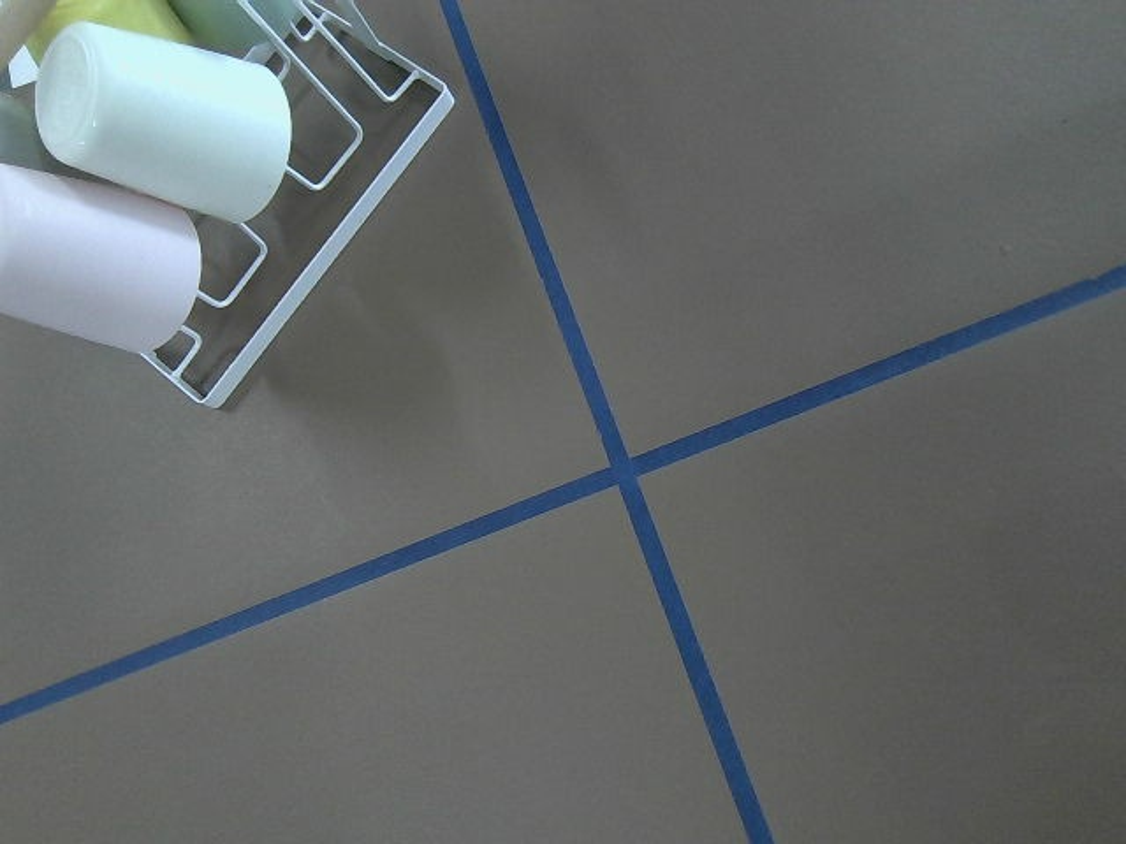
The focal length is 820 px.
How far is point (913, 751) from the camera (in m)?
0.353
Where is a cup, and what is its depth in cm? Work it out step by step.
Position in the image: (182, 123)
Endpoints: (142, 190), (183, 46)
Apparent size = √((183 − 142)² + (190 − 46)²) = 150 px
True size ≈ 6.4 cm
Distance from the camera = focal length × true size / apparent size = 820 × 6.4 / 150 = 35.0 cm
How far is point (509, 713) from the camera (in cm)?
39.4
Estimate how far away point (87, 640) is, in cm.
45.4
